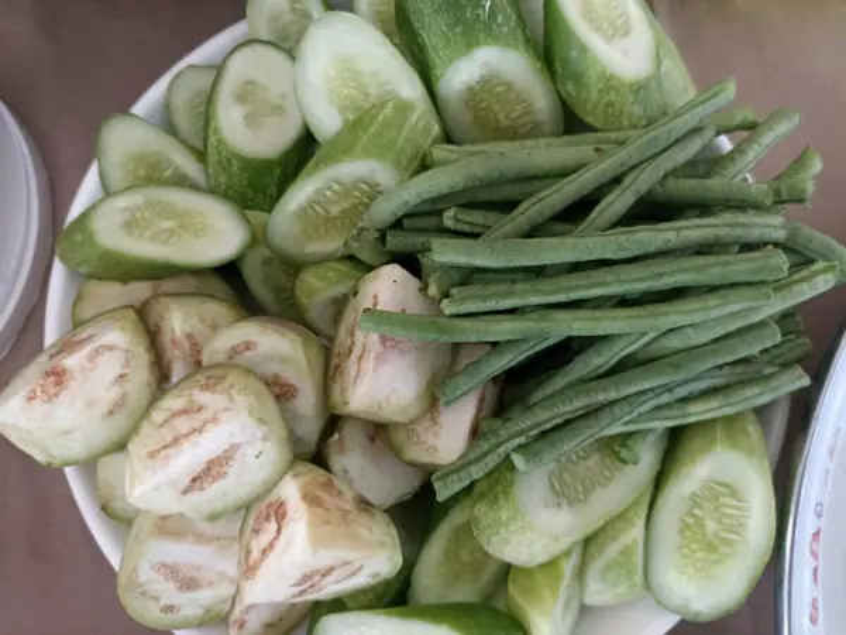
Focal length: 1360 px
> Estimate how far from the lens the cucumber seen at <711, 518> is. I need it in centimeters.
roughly 41.6 cm
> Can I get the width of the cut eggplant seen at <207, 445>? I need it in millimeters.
roughly 41 mm
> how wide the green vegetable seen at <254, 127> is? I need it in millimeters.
roughly 32 mm
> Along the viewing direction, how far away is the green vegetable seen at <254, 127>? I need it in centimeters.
roughly 45.4 cm
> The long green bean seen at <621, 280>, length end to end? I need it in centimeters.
roughly 10.4 cm
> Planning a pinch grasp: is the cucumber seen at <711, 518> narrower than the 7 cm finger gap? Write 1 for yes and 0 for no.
1
